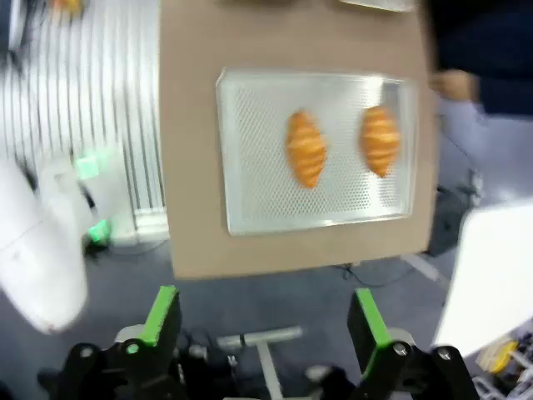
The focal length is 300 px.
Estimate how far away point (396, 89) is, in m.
0.572
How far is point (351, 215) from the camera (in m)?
0.614
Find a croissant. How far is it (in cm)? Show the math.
Pixel: (306, 146)
Endpoints: (300, 110), (312, 186)
Size in pixels = sqrt((312 - 300)^2 + (186 - 110)^2) = 77 px
Physical size: about 14.0 cm
Depth = focal length * physical size / size in pixels = 300 * 14.0 / 77 = 54.5 cm
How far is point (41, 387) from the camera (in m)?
1.574
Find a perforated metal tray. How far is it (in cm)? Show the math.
Pixel: (267, 200)
Endpoints: (314, 74), (326, 225)
Size in pixels = sqrt((326 - 314)^2 + (225 - 74)^2) = 151 px
Physical size: about 29.9 cm
Depth = focal length * physical size / size in pixels = 300 * 29.9 / 151 = 59.4 cm
